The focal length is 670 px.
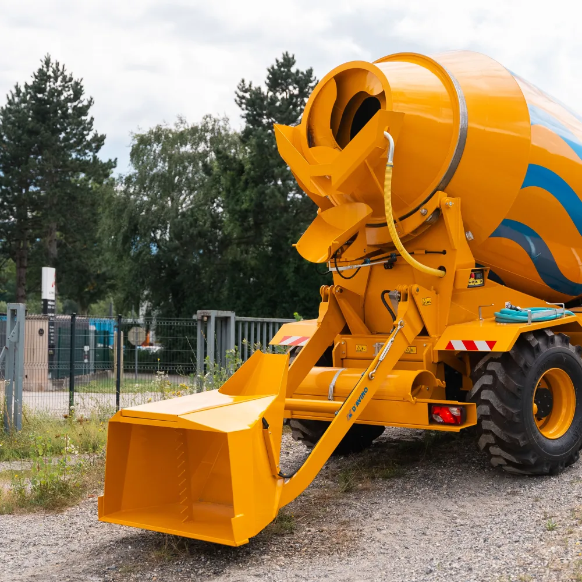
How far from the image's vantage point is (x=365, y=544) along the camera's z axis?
4355 millimetres

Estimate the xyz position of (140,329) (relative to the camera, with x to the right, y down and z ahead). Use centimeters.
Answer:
(-417, 106, 1861)

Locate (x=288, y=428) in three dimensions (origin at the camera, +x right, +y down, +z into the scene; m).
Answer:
(-0.03, 1.70, 8.34)

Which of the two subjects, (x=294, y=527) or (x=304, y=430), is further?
(x=304, y=430)

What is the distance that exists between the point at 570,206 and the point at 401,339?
7.72 feet

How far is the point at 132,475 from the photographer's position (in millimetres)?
4406

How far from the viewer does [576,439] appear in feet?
18.3

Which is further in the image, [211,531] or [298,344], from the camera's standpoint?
[298,344]

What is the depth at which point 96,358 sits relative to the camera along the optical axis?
16.6m

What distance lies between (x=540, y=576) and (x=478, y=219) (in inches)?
116

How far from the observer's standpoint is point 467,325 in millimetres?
5488

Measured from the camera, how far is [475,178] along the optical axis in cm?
553

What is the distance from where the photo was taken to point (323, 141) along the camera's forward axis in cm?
572

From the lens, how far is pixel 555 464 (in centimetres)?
539

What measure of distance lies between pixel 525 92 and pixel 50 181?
30.7 m

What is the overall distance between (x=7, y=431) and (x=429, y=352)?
5552 mm

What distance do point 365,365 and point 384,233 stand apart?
1.17m

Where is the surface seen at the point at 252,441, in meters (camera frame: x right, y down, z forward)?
(-0.23, 0.92, 4.11)

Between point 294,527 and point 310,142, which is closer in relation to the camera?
point 294,527

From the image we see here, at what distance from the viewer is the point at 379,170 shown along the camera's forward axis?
17.6 ft

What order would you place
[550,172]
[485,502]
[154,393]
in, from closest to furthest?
[485,502] → [550,172] → [154,393]

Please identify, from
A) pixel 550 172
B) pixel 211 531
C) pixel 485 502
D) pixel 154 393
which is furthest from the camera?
pixel 154 393

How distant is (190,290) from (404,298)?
2845 cm
